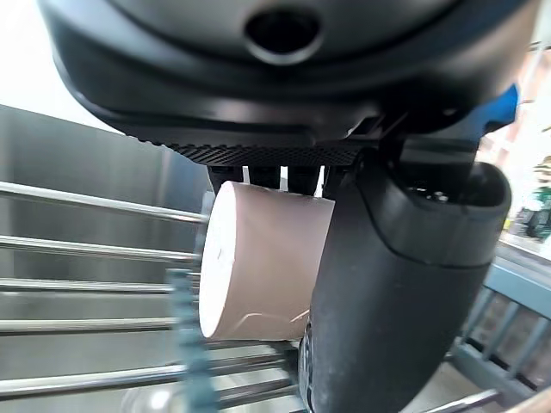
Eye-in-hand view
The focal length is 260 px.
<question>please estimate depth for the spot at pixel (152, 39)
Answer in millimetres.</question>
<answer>41 millimetres</answer>
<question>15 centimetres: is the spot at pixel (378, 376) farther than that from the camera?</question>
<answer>No</answer>
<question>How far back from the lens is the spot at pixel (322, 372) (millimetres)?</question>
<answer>78 millimetres</answer>
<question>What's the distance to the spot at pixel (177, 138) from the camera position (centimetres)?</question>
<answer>6.1 centimetres</answer>
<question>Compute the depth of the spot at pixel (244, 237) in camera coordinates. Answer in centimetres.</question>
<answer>9.9 centimetres</answer>
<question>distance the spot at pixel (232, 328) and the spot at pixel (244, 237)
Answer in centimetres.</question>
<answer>3.8 centimetres</answer>
